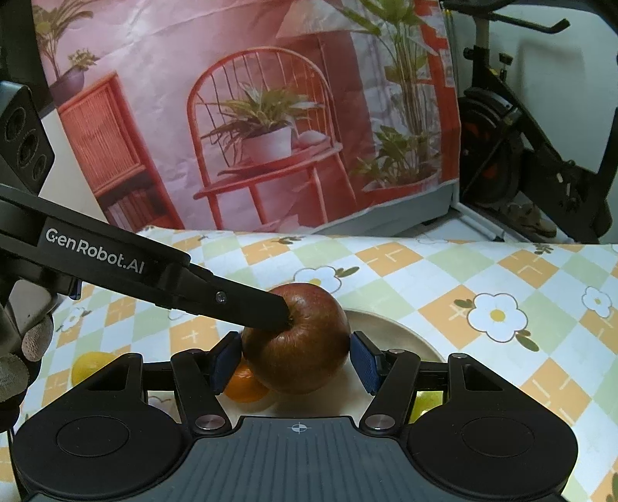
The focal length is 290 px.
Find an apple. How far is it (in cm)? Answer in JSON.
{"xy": [297, 360], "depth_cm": 13.2}
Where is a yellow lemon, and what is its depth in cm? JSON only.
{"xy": [89, 363], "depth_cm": 20.0}
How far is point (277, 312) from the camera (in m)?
0.131
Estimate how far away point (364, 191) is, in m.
0.916
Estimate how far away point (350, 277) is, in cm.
28.7
